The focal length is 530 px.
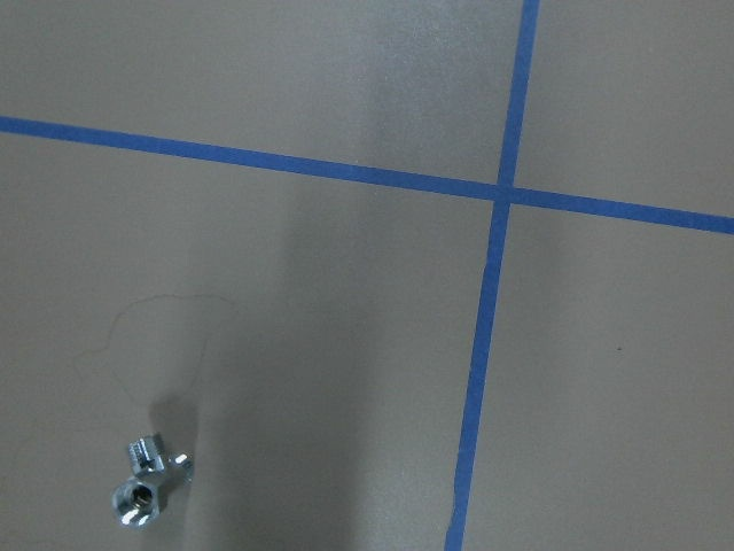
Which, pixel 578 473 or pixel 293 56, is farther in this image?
pixel 293 56

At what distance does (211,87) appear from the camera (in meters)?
0.34

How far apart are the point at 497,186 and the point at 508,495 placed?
0.615ft

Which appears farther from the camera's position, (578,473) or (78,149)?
(78,149)

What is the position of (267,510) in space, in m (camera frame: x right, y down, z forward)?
(-0.061, 0.144, 0.322)

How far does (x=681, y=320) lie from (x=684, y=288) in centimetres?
2.0

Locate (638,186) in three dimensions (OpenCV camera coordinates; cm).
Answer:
(16.7, -5.4, 32.6)

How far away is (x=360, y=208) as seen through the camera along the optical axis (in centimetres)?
33.1

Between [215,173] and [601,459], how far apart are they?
0.969 feet

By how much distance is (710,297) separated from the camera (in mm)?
321

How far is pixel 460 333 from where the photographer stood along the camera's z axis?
1.064 ft

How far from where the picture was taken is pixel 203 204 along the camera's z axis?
334 millimetres

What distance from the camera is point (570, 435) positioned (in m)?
0.32

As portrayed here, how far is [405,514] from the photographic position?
31.9 centimetres

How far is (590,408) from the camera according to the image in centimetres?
31.9

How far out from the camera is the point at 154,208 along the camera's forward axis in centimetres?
33.5

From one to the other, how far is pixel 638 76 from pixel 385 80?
0.16 m

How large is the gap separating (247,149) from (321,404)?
0.546ft

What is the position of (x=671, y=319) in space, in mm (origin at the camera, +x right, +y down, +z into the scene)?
(185, 28, 321)

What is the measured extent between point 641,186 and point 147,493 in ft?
1.11
